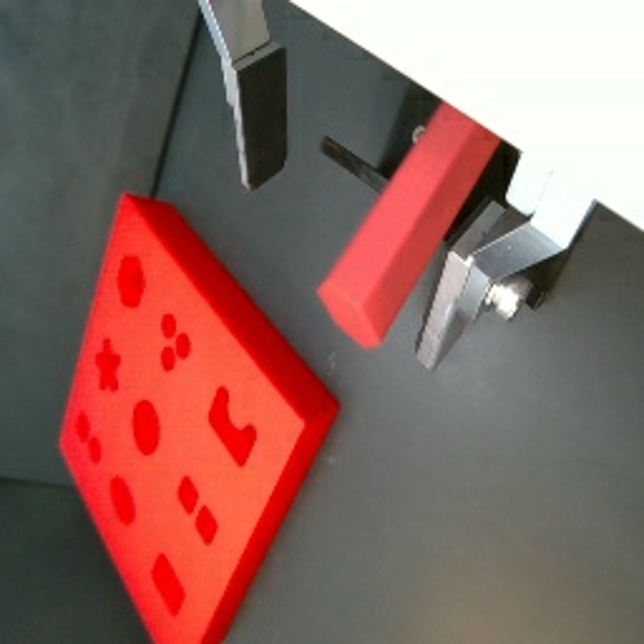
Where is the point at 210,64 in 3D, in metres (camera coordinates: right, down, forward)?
(-0.093, -0.174, 0.347)

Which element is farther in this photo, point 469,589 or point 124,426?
point 124,426

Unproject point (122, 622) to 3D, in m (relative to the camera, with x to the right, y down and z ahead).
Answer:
(-0.206, 0.239, 0.417)

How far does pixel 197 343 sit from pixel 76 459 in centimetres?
21.0

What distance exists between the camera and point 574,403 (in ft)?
0.707

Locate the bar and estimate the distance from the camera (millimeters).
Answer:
[403,227], 162 millimeters

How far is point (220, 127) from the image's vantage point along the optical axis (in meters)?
0.344

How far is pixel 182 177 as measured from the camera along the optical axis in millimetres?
372

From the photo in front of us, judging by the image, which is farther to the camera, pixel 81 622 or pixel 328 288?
pixel 81 622

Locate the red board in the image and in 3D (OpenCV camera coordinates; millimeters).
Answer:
[177,416], at (-110, 55, 316)

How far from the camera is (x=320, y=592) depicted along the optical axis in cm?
31.0

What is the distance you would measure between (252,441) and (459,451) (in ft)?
0.485

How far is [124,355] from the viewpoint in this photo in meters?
0.350

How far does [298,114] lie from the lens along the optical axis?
0.302 metres

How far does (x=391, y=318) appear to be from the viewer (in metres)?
0.164

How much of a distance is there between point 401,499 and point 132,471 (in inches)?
9.34

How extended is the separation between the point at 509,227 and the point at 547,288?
0.466ft

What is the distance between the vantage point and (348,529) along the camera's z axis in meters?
0.294

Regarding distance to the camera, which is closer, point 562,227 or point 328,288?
point 562,227
